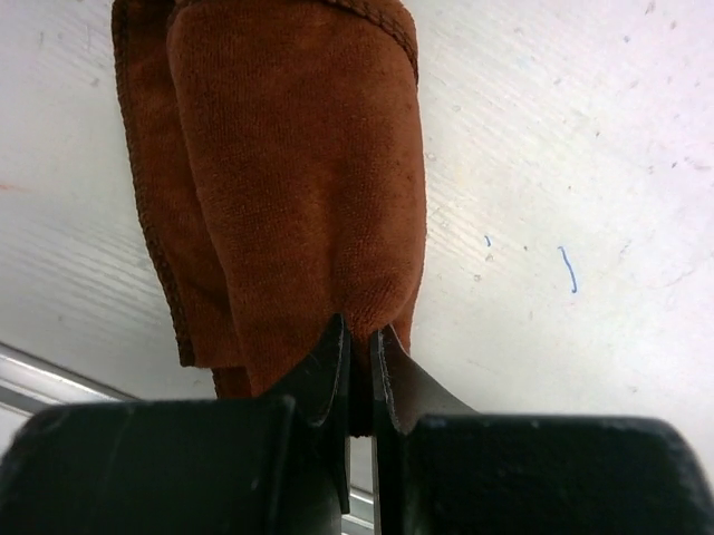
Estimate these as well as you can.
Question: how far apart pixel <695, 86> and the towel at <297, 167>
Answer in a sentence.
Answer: The distance is about 0.210 m.

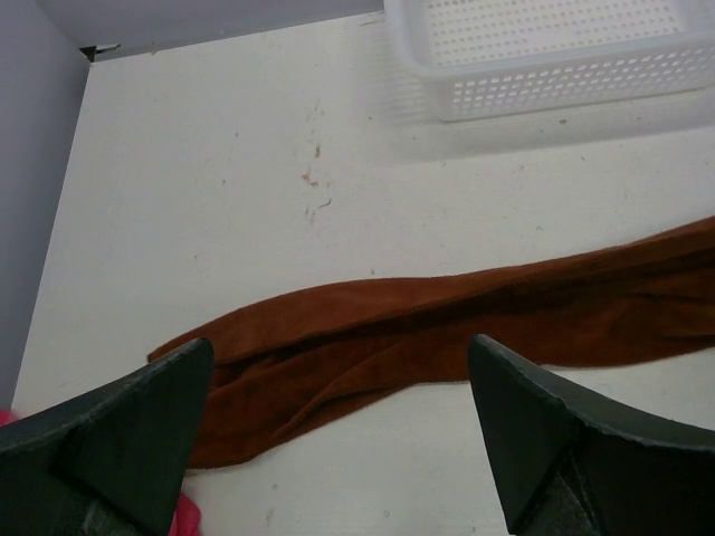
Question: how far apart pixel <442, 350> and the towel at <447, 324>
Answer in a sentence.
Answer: The distance is about 0.022 m.

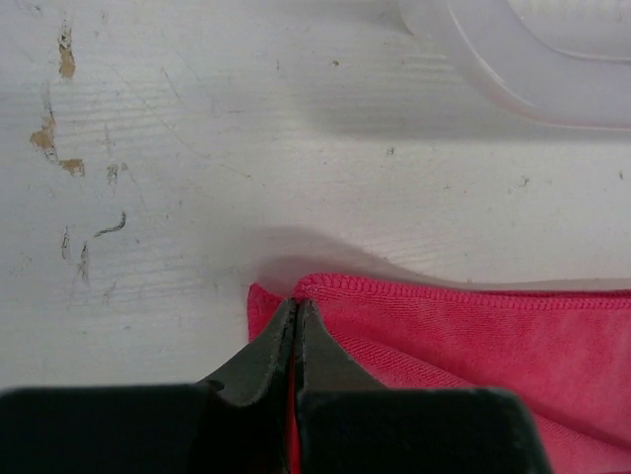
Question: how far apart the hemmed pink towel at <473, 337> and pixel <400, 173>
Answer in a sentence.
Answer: The distance is about 0.096 m.

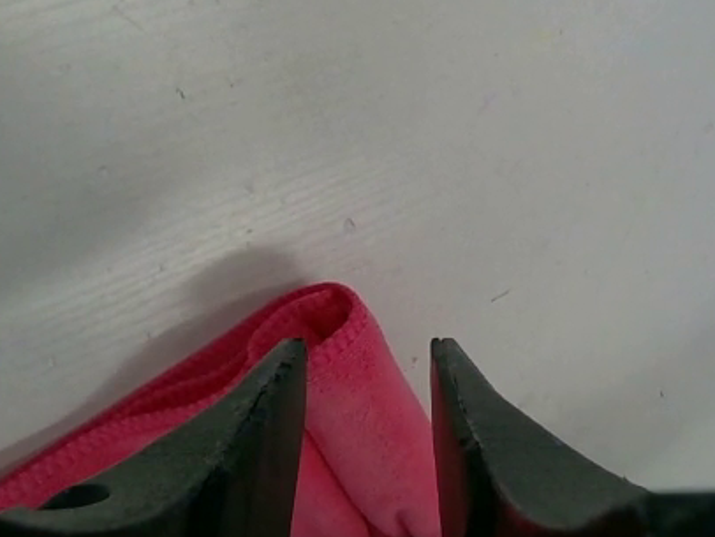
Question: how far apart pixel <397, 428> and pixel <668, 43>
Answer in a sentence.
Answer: The distance is about 0.222 m.

